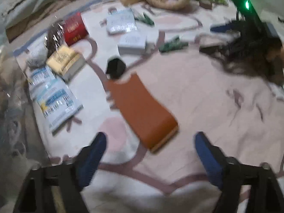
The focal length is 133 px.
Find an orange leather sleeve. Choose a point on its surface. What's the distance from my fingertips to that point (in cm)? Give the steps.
Where the fingertips would meet: pixel (149, 132), depth: about 13.1 cm
Orange leather sleeve: pixel (144, 110), depth: about 16.2 cm
Forward = object depth - fingertip depth = 16.2 - 13.1 = 3.1 cm
Right of the fingertips: about -0.5 cm
Down from the fingertips: about -2.0 cm
Straight-line distance = sqrt(forward^2 + right^2 + down^2) = sqrt(3.1^2 + (-0.5)^2 + (-2.0)^2) = 3.7 cm
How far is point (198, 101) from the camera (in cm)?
18.0
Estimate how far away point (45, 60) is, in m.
0.222
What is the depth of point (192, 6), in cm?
32.6
